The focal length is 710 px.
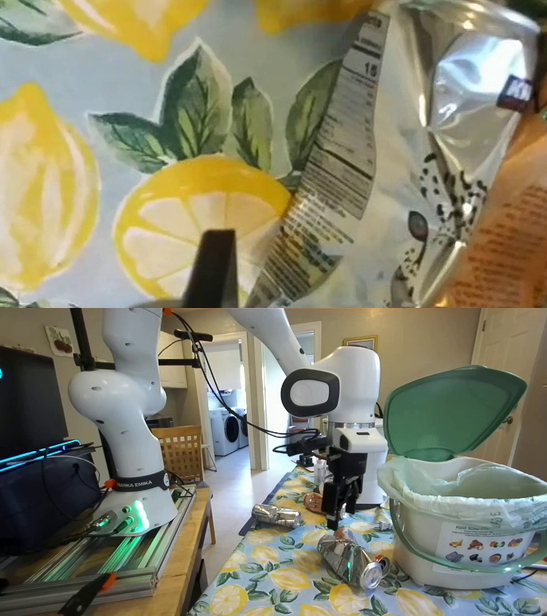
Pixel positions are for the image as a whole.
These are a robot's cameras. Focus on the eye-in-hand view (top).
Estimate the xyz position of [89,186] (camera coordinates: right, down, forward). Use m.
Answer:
(-0.076, 0.013, 0.295)

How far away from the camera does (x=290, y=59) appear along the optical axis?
0.900ft

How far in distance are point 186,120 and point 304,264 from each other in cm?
7.5

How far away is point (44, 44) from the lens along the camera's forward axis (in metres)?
0.279

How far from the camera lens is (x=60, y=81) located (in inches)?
11.12

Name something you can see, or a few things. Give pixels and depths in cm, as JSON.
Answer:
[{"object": "dented orange can", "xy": [537, 228], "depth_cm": 25.8}, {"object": "crumpled silver can", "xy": [396, 179], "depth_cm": 23.1}]

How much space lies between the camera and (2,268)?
0.309m

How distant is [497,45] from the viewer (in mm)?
209

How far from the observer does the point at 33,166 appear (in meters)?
0.294

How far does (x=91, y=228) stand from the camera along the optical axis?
0.301 metres

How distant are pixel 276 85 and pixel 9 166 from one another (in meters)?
0.115

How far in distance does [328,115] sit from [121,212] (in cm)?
9.9

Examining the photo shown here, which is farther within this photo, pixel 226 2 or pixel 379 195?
pixel 226 2

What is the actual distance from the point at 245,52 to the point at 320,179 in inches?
2.25

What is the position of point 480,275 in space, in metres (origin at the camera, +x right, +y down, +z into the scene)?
(0.076, 0.045, 0.257)

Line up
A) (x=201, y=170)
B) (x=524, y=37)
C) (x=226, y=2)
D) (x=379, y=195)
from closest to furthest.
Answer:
(x=524, y=37), (x=379, y=195), (x=226, y=2), (x=201, y=170)

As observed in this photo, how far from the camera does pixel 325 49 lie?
273 millimetres

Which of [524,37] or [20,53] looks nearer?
[524,37]
